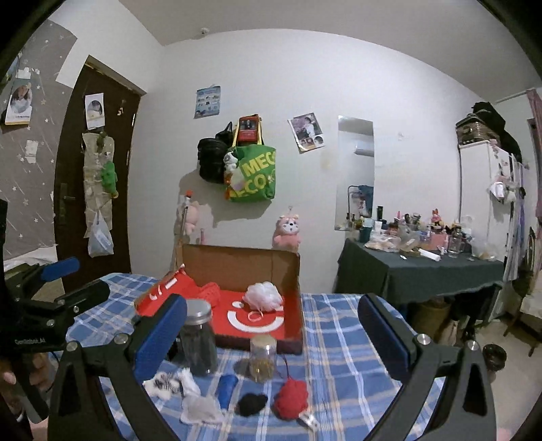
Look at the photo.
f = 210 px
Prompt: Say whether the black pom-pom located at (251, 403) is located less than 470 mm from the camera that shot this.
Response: Yep

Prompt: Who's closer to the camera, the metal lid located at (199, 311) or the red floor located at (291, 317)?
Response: The metal lid

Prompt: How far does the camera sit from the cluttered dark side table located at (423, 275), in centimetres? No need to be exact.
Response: 79 cm

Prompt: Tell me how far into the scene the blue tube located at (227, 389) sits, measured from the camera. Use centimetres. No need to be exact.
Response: 24 cm

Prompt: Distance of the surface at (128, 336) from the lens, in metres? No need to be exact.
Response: 0.06 m

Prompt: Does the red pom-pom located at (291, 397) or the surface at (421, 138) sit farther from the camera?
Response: The surface at (421, 138)

